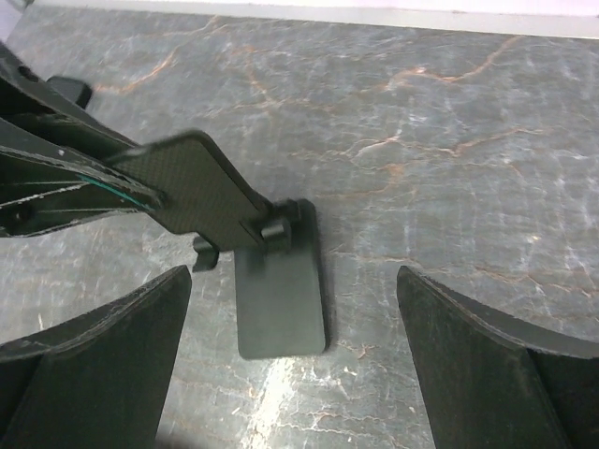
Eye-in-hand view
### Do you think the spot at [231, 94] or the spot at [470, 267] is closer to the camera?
spot at [470, 267]

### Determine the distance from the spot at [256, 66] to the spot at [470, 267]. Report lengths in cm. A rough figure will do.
27

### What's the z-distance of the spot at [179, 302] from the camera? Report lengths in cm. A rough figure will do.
14

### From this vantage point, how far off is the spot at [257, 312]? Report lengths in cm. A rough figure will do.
27

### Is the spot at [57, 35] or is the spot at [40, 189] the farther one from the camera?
spot at [57, 35]

